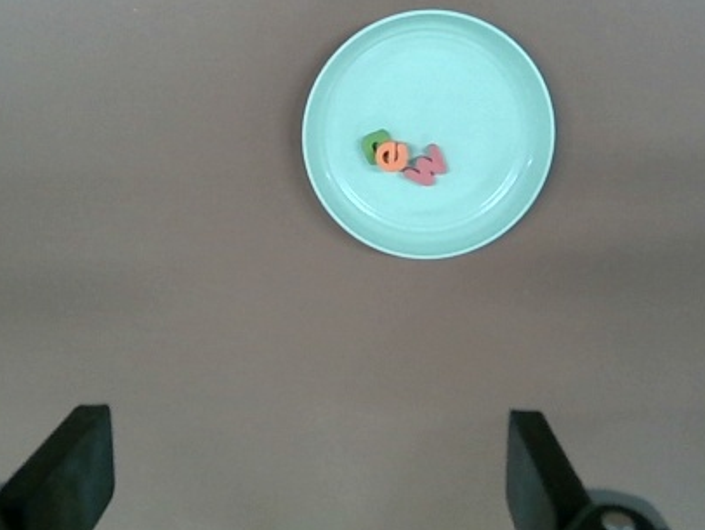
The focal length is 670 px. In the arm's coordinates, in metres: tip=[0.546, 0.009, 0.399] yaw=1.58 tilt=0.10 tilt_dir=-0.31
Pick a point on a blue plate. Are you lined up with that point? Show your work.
Blue plate: at (438, 77)
Spot straight below the gripper: (356, 153)
Gap right in the picture ≈ 0.066 m
Gap up in the picture ≈ 0.060 m
Picture right, in the arm's axes = (cos(yaw), sin(yaw)) = (cos(1.58), sin(1.58)) = (-0.009, 1.000)
Picture up, in the arm's axes = (-sin(yaw), cos(yaw)) = (-1.000, -0.009)
Move = gap right × picture right + gap up × picture up = 0.066 × (-0.009, 1.000) + 0.060 × (-1.000, -0.009) = (-0.061, 0.065) m
New position = tip + move = (0.546, 0.009) + (-0.061, 0.065) = (0.485, 0.074) m
Distance to move = √((-0.061)² + 0.065²) = 0.089 m
Lined up (within 0.02 m)? 0.089 ≥ 0.02, so no
